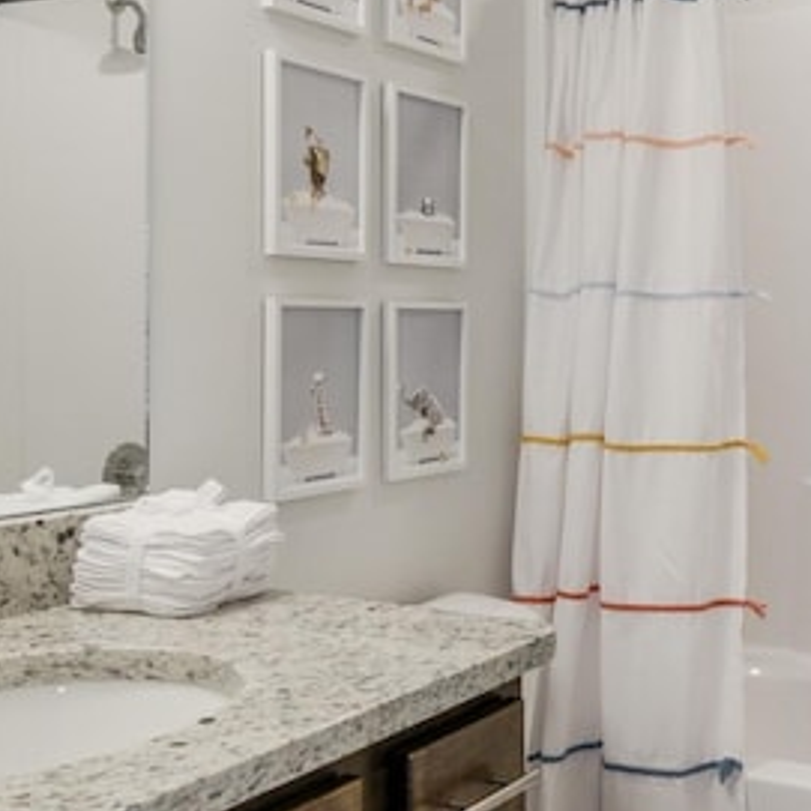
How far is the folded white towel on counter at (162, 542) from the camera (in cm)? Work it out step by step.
Edges: (70, 579), (281, 541)
True span ≈ 24.0 cm
Span in pixels = √((281 - 70)² + (579 - 541)²) = 214 px
Focal length ≈ 1380 px
Distance = focal length · true span / span in pixels = 1380 · 24.0 / 214 = 154.8 cm
